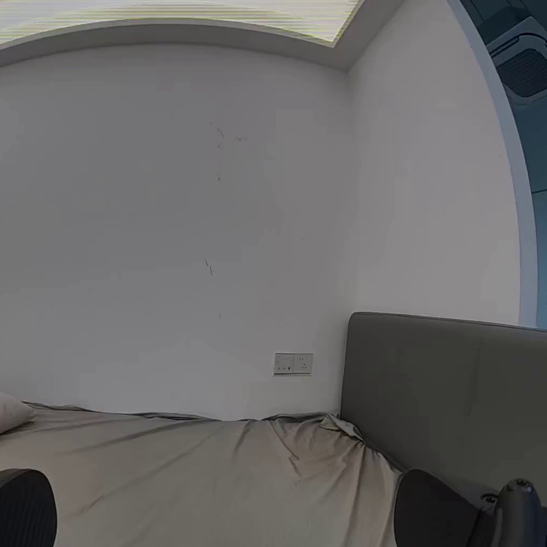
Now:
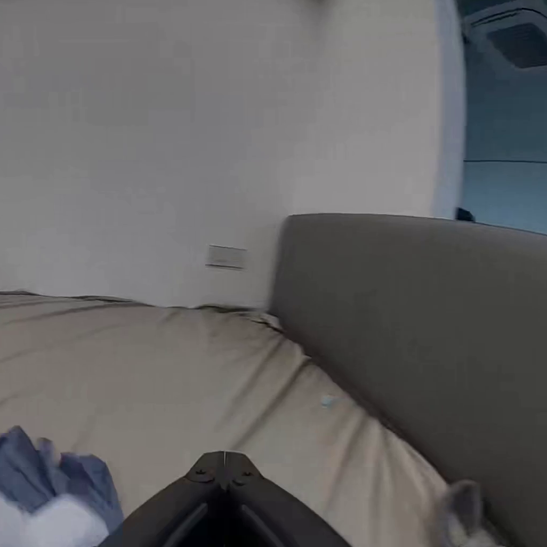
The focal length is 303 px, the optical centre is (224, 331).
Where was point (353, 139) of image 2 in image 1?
[417, 229]
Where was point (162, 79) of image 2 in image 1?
[209, 175]
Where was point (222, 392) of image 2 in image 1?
[325, 538]
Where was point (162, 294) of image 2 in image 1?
[227, 407]
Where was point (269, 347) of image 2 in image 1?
[355, 466]
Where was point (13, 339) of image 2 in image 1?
[77, 480]
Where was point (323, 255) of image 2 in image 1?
[404, 362]
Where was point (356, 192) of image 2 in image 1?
[430, 289]
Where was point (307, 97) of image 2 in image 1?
[355, 181]
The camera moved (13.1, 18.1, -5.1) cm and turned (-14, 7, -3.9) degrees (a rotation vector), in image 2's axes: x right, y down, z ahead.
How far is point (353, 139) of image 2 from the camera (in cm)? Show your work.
Same point in image 1: (417, 229)
Lens distortion: too large to triangulate
Depth ≈ 93.7 cm
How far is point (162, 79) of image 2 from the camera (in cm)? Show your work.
Same point in image 1: (209, 175)
Lens distortion: too large to triangulate
Depth ≈ 103.6 cm
